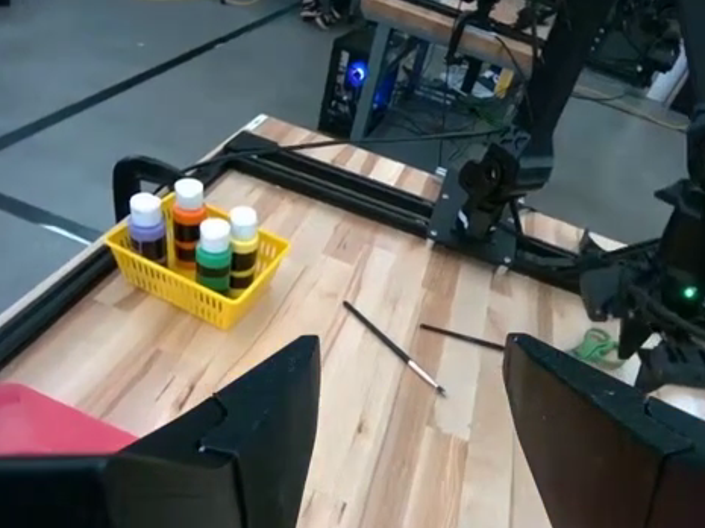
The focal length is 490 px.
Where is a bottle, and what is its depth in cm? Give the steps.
Position in the image: (146, 225)
Endpoints: (147, 193), (147, 257)
Span in pixels = 257 − 193 = 64 px
Actual span ≈ 6.3 cm
Depth = focal length × actual span / span in pixels = 490 × 6.3 / 64 = 48.2 cm
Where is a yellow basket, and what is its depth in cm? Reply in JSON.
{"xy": [166, 282], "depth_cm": 47.6}
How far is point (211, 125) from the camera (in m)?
2.508
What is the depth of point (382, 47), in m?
1.848
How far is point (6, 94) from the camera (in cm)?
227.4
